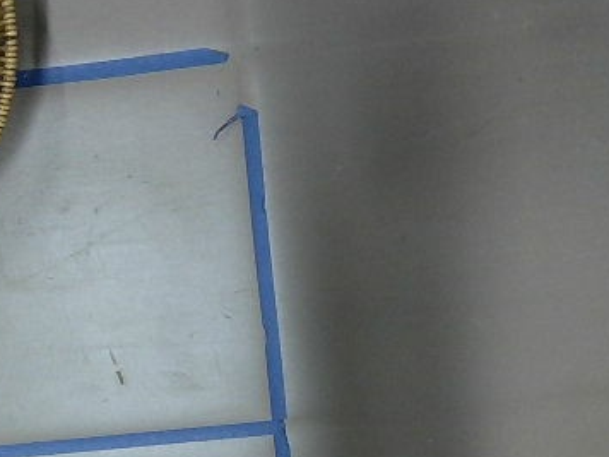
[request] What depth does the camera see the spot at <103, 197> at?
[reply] 479 mm
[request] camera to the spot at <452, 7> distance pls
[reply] 476 mm
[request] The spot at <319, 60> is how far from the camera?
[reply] 475 mm
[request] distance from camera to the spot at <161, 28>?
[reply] 467 mm
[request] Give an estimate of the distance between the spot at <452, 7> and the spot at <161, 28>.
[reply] 168 mm
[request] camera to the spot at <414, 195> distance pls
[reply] 490 mm
